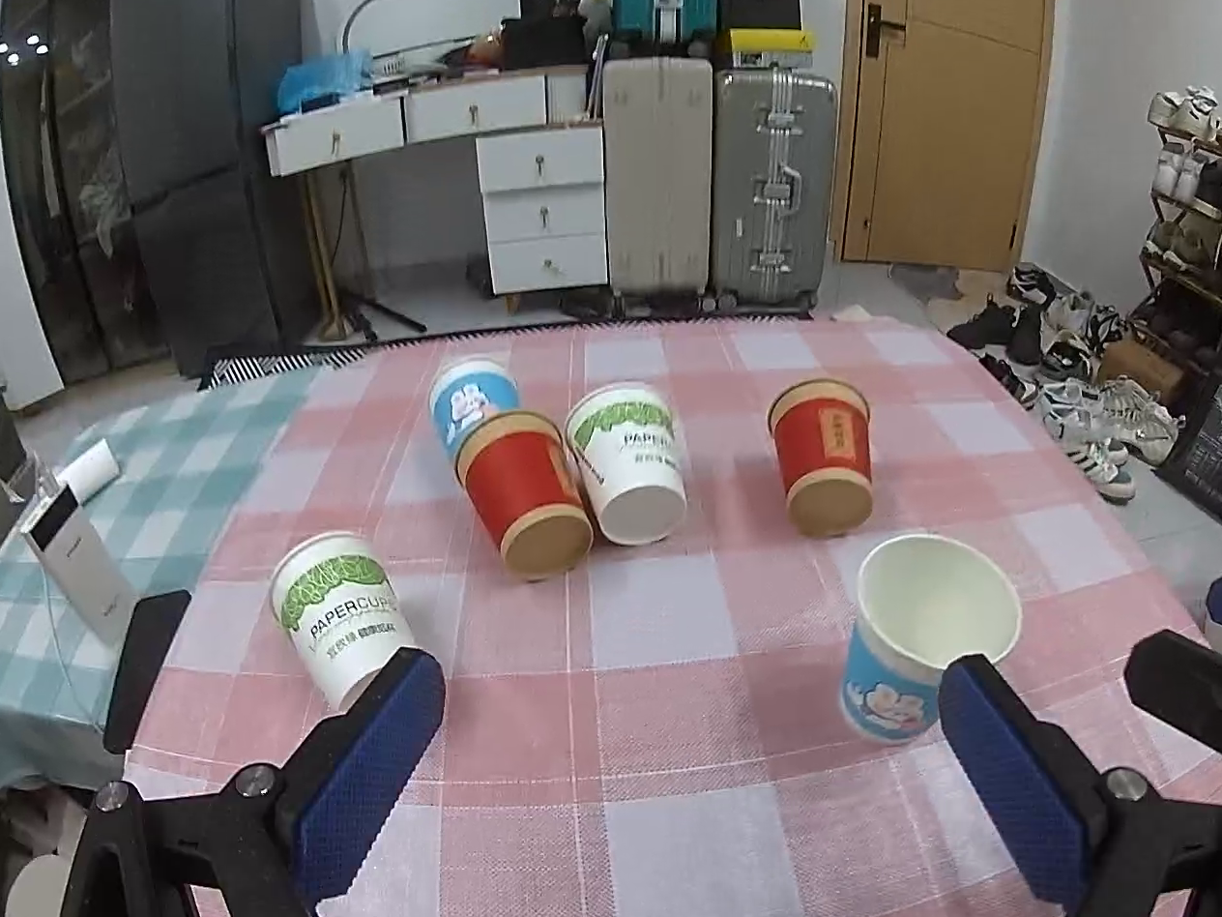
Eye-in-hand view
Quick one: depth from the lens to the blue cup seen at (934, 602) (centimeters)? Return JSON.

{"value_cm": 25.3}

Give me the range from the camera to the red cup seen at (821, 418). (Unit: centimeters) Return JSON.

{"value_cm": 36.7}

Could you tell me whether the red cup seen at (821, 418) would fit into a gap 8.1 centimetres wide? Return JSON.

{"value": true}

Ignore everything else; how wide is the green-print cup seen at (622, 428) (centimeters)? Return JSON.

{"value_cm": 6.0}

